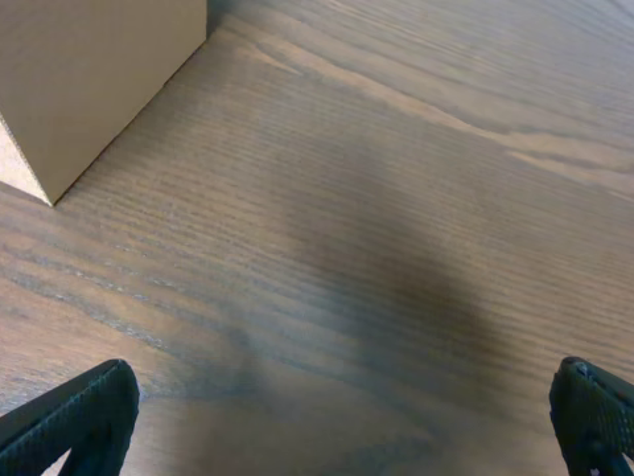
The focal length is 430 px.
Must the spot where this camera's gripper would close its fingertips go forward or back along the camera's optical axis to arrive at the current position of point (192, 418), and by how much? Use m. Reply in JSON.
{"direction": "forward", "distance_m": 0.066}

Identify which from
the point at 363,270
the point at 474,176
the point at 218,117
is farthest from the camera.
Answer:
the point at 474,176

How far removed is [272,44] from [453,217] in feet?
0.505

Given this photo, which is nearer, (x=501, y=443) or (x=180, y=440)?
(x=180, y=440)

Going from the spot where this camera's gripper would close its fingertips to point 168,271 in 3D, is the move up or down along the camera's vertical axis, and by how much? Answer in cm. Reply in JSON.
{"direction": "up", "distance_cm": 2.0}

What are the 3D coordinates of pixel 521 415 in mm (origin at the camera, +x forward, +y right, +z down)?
(188, 92, 80)

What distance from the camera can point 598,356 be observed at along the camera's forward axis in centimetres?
21.1

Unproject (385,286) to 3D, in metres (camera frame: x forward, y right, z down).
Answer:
(0.204, 0.033, 0.023)

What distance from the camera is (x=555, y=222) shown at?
0.816 feet

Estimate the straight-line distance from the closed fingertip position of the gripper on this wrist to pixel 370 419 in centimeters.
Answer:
9.0

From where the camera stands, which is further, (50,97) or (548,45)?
(548,45)

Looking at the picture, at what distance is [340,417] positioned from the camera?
17.1 centimetres

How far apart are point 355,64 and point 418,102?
4.7 cm

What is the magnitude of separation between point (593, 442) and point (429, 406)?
11.1cm

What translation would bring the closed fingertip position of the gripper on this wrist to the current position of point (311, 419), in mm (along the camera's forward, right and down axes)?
(74, -7, 37)

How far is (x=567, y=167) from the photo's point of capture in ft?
0.905

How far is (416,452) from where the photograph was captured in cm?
17.1

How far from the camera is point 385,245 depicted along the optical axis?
0.705ft

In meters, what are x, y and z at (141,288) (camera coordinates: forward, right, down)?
(0.179, -0.071, 0.021)

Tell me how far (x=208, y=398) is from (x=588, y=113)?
326 millimetres

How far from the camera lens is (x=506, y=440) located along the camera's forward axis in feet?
0.593

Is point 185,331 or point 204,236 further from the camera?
point 204,236

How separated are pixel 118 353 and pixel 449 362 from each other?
13.9cm

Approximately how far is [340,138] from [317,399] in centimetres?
14.1

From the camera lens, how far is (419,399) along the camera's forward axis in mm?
181

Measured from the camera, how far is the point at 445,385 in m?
0.187

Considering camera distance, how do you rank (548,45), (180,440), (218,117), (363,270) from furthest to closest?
(548,45)
(218,117)
(363,270)
(180,440)
